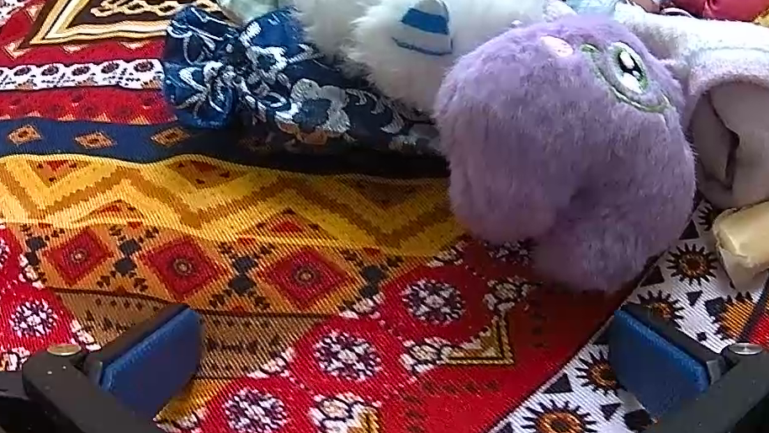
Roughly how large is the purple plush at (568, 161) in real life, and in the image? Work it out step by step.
Real size ≈ 6.9 cm
Opposite edges: (542, 23), (593, 289)
Size in the image = √((593 - 542)² + (289 - 23)²) = 271 px
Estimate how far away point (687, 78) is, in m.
0.171
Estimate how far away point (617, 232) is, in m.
0.153
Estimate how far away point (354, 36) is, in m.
0.168
